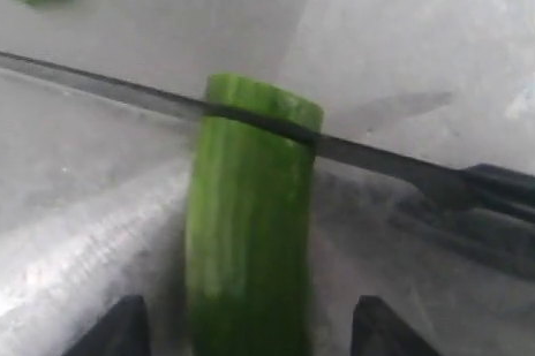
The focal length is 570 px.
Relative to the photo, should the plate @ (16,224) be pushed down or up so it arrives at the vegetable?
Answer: Down.
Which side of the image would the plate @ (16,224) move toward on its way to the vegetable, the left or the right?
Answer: Right.
